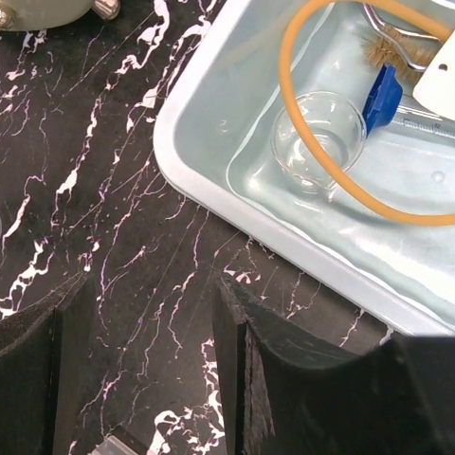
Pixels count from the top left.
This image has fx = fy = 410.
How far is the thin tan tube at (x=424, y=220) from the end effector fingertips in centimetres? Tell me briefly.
About 20.8 cm from the thin tan tube at (x=424, y=220).
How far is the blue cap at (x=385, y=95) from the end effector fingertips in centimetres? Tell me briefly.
About 21.8 cm from the blue cap at (x=385, y=95).
